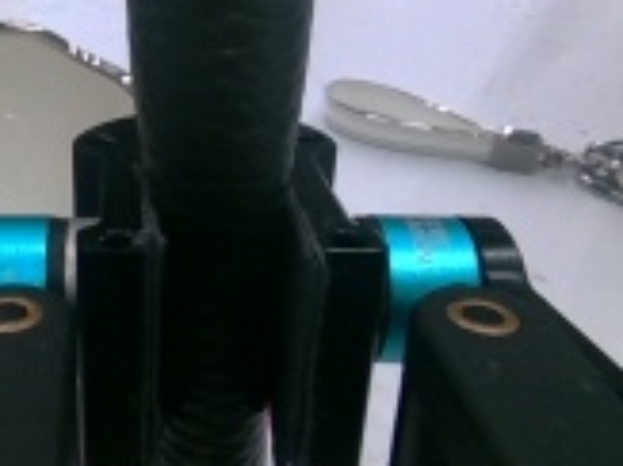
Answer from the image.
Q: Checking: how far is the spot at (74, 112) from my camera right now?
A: 28.6 cm
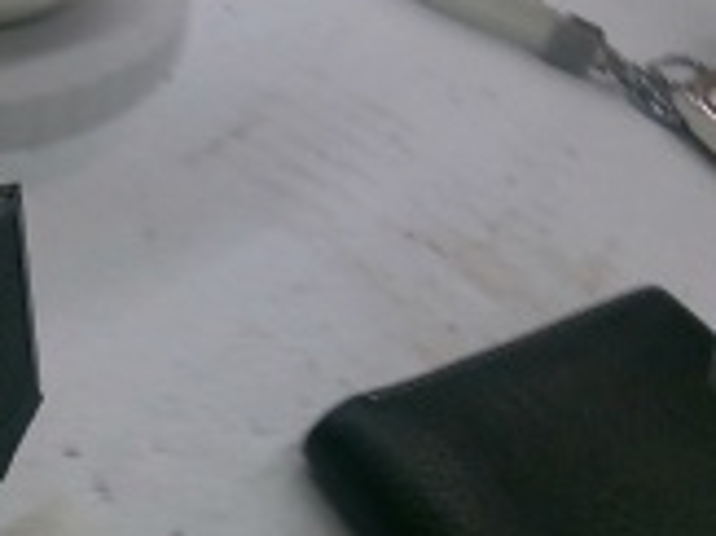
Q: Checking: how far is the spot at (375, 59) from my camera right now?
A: 30.6 cm
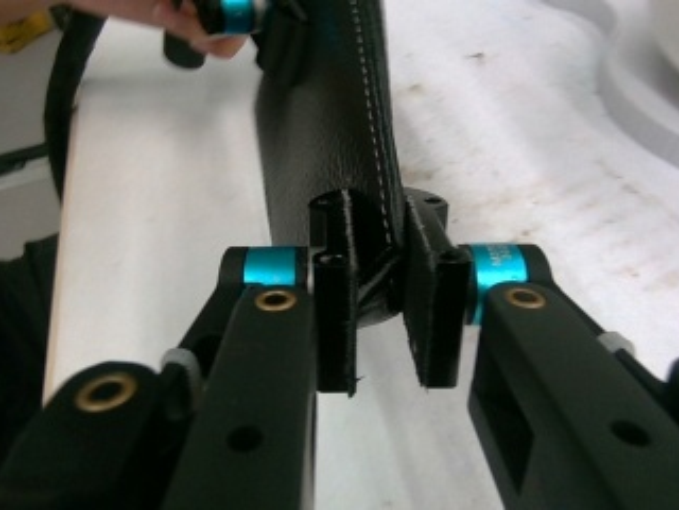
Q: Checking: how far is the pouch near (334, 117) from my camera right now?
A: 12.9 cm
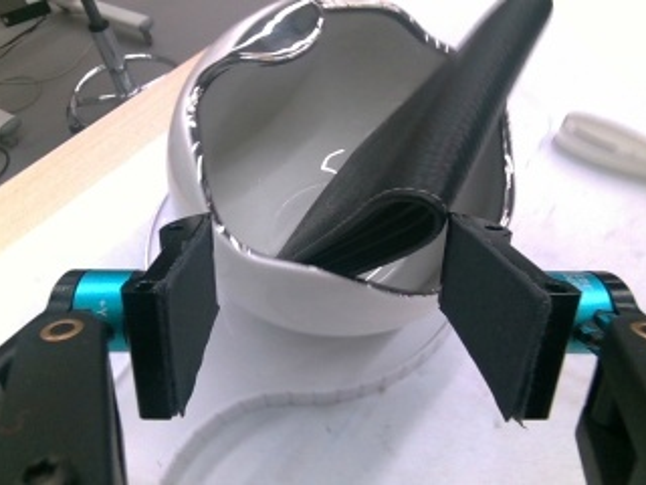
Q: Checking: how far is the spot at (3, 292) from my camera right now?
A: 22.3 cm
